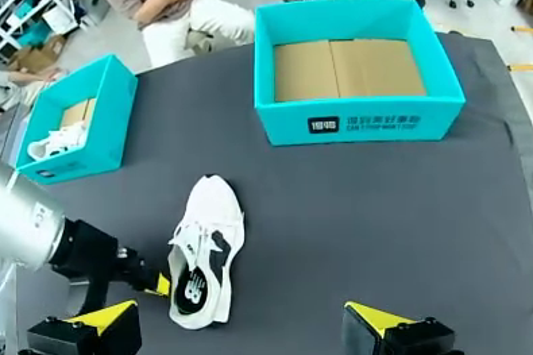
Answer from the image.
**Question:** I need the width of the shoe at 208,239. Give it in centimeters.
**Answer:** 12.2

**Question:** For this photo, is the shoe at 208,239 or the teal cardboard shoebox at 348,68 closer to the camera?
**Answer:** shoe

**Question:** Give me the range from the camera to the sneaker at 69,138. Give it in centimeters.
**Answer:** 66.4

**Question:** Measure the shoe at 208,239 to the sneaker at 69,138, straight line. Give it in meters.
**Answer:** 0.517

